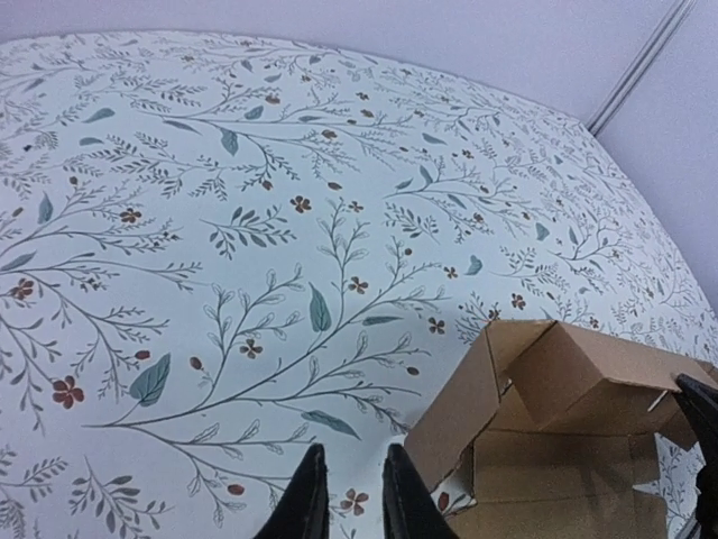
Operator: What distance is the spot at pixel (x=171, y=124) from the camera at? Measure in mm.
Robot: 298 millimeters
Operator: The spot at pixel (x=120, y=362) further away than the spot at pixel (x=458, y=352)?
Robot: No
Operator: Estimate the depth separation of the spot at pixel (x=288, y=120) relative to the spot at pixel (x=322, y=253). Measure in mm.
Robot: 83 millimeters
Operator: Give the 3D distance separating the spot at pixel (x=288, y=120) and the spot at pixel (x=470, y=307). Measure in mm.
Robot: 241 millimeters
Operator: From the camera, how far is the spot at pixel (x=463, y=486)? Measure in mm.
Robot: 198 millimeters
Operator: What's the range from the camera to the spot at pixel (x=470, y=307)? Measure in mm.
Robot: 285 millimeters
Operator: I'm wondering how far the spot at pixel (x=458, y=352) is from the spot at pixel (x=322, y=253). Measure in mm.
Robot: 118 millimeters
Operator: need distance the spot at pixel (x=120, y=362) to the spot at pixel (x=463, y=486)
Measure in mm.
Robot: 211 millimeters
